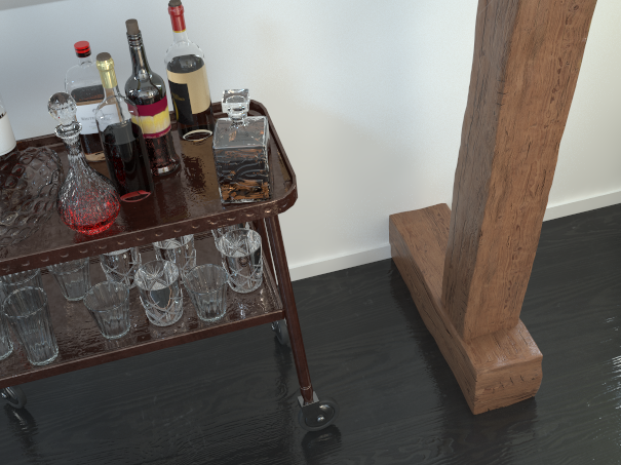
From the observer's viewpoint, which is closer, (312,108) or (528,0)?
(528,0)

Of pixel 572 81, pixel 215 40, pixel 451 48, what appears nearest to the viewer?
pixel 572 81

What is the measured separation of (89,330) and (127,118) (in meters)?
0.52

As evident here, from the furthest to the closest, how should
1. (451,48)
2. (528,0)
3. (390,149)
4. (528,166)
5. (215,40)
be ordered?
(390,149)
(451,48)
(215,40)
(528,166)
(528,0)

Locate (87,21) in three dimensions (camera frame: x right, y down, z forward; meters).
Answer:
(-0.49, -0.46, 2.01)

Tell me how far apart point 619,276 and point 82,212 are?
157 centimetres

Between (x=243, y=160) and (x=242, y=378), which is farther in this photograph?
(x=242, y=378)

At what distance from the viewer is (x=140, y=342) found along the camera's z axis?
1.92 m

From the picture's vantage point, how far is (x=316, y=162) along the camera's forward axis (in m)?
2.41

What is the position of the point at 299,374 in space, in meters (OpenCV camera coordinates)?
(-0.02, 0.32, 2.08)

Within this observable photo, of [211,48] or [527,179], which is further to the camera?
[211,48]

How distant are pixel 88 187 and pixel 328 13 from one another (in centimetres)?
79

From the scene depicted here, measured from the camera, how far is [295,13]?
2.12m

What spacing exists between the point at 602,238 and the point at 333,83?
3.25ft

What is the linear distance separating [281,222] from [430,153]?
45 cm

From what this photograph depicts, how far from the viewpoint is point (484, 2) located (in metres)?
1.60

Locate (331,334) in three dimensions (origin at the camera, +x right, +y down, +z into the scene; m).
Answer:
(0.06, 0.27, 2.46)

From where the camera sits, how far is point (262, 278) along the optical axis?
2.06m

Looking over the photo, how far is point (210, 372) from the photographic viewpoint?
7.85 ft

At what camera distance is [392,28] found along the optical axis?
87.2 inches

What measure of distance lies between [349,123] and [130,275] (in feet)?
2.31

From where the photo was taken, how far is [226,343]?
247 centimetres

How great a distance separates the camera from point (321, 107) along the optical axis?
230 centimetres
